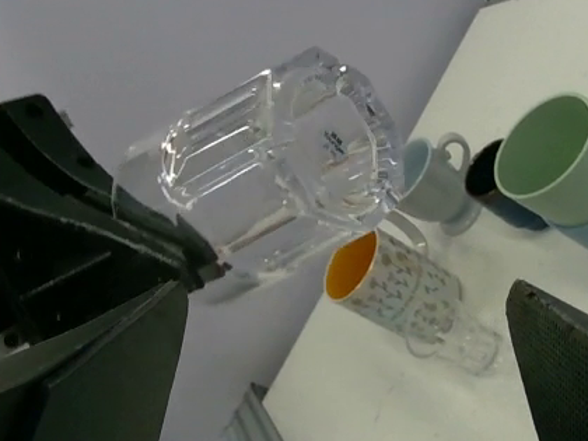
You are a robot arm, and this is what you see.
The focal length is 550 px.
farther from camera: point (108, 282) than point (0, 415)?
yes
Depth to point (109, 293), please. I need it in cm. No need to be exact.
It's 21 centimeters away.
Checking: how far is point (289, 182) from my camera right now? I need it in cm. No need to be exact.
17 centimeters.
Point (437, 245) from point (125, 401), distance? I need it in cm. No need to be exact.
roughly 57 centimeters
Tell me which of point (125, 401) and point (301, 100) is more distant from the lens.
Point (301, 100) is the more distant one.
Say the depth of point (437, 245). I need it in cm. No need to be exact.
That's 64 centimeters.
